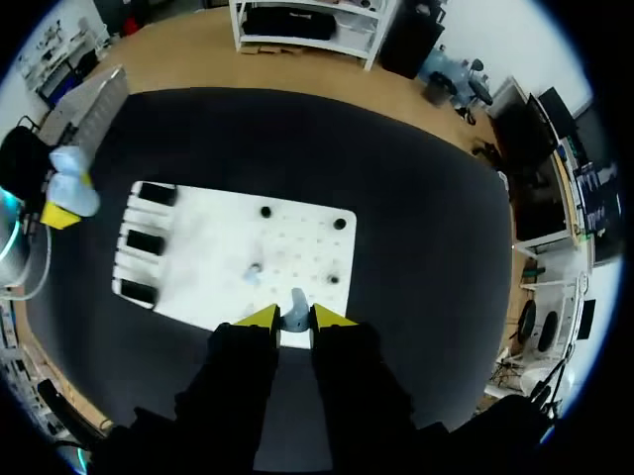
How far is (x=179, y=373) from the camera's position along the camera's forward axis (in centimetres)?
18.3

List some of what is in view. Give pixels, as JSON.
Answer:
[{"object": "small pale earbud", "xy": [294, 310]}]

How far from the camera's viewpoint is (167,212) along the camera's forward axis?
21.5 cm

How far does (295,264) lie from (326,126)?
191 mm

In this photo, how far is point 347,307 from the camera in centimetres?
21.9

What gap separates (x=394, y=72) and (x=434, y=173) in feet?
6.056

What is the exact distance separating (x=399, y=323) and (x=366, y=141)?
0.245m

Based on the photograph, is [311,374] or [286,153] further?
[286,153]

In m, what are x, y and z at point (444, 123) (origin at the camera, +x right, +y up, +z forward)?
(1.149, 0.885, 1.260)

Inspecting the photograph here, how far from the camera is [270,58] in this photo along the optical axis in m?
1.267

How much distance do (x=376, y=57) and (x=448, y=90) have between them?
78.6 centimetres

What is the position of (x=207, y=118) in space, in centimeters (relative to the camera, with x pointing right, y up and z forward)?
(-14.1, 16.6, 25.2)

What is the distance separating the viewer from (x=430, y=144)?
0.279 m

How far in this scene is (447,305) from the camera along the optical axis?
0.752ft

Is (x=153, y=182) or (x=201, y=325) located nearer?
(x=201, y=325)

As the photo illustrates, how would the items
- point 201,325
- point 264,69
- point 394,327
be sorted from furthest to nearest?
point 264,69 > point 394,327 > point 201,325

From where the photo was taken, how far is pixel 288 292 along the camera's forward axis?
213mm

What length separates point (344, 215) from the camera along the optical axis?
0.235m
